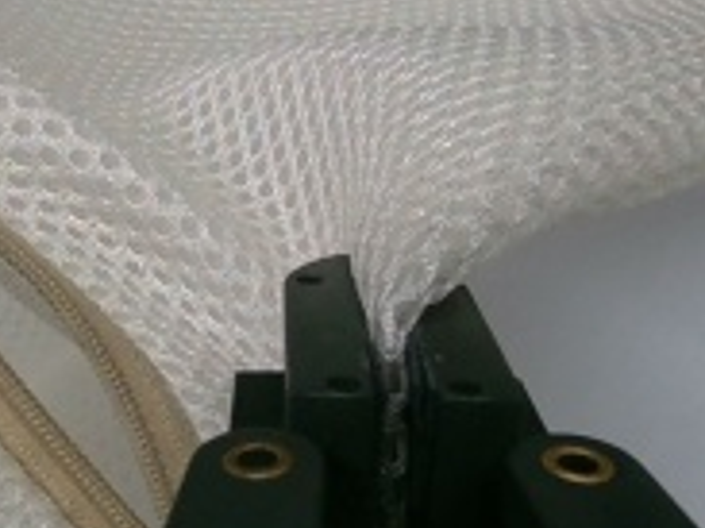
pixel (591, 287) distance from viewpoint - 8.0 inches.
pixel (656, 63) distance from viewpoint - 5.7 inches.
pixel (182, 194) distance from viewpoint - 5.5 inches.
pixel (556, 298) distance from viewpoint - 8.0 inches.
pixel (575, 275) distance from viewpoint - 8.1 inches.
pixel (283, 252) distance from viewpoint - 5.3 inches.
